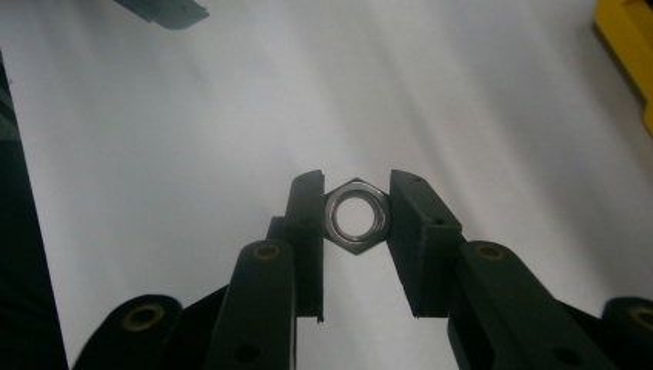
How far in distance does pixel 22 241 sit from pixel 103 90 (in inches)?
5.61

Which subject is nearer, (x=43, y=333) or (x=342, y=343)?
(x=342, y=343)

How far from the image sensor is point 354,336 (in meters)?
0.16

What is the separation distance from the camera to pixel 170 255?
168 mm

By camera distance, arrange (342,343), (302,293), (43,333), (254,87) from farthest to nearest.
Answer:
(43,333) > (254,87) > (342,343) > (302,293)

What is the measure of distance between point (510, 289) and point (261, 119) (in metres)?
0.15

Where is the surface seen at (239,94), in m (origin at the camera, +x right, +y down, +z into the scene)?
(-0.049, -0.051, 0.190)

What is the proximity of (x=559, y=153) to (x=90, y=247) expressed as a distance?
25.9 cm

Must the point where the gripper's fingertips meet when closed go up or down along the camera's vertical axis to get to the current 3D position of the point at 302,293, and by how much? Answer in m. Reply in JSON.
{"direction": "down", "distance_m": 0.019}

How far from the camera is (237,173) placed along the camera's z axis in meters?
0.18

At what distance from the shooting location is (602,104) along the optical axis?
0.20m

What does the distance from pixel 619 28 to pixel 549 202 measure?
108 mm

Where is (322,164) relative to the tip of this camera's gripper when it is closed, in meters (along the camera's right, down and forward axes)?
(-0.011, -0.018, 0.071)

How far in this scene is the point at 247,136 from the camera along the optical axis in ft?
0.61

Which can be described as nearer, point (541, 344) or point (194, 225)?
point (541, 344)

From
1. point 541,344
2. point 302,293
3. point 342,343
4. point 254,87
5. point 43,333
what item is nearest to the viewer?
point 541,344

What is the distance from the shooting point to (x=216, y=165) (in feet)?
0.59

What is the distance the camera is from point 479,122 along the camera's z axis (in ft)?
0.63

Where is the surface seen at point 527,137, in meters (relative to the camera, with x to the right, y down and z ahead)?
(0.116, -0.027, 0.192)

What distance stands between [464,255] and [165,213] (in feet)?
0.50

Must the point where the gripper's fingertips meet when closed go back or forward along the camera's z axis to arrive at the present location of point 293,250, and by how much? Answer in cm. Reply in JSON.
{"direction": "back", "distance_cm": 3.9}

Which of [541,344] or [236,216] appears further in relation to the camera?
[236,216]

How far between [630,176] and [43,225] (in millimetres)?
318

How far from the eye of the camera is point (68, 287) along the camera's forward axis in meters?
0.16

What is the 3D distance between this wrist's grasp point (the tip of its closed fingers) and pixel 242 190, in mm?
84

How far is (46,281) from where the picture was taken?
0.23m

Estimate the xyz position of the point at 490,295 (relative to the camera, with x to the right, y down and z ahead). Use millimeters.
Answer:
(29, 20, 59)
